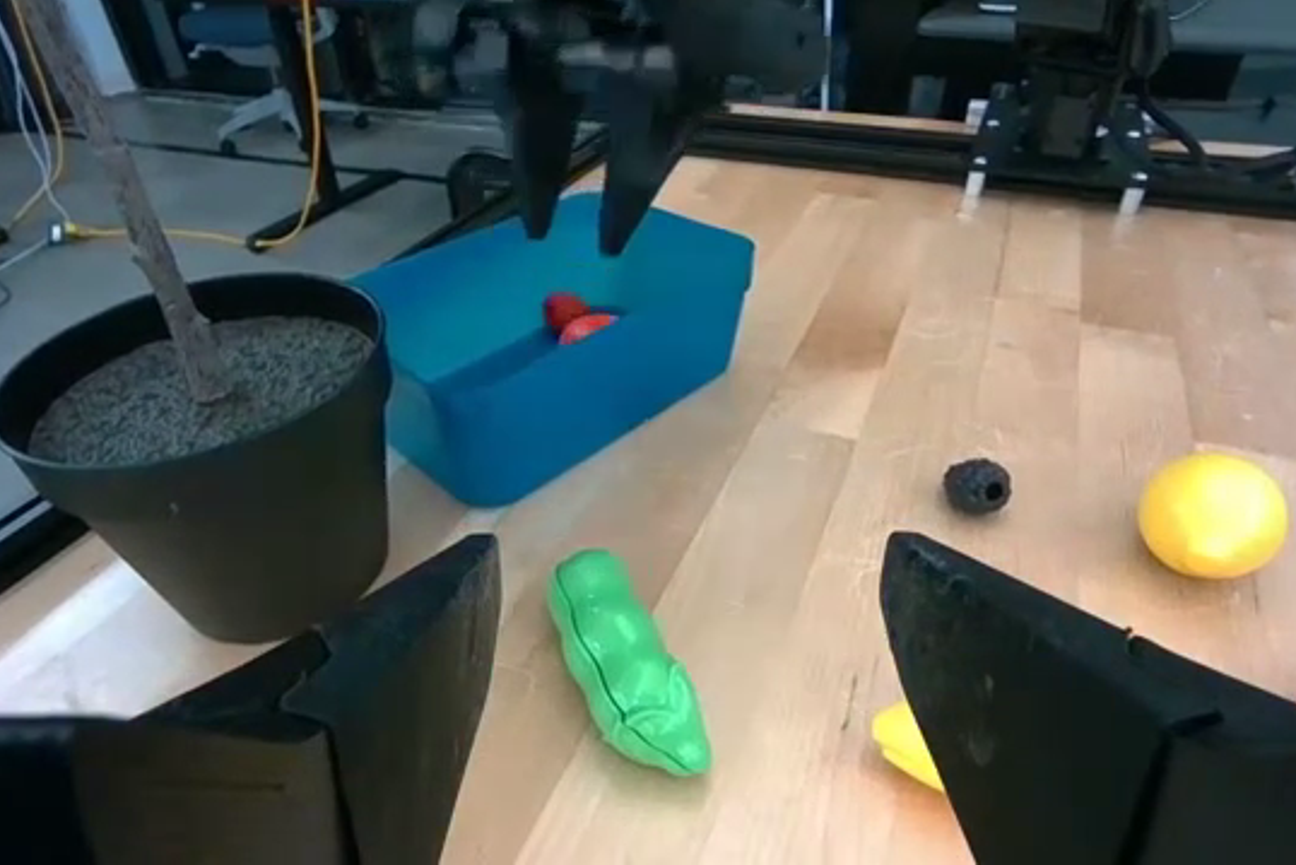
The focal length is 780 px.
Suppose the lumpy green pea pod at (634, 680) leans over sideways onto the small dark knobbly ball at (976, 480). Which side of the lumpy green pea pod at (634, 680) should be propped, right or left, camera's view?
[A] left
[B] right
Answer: [B] right
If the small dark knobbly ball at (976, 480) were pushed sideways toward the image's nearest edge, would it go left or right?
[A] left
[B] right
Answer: [B] right
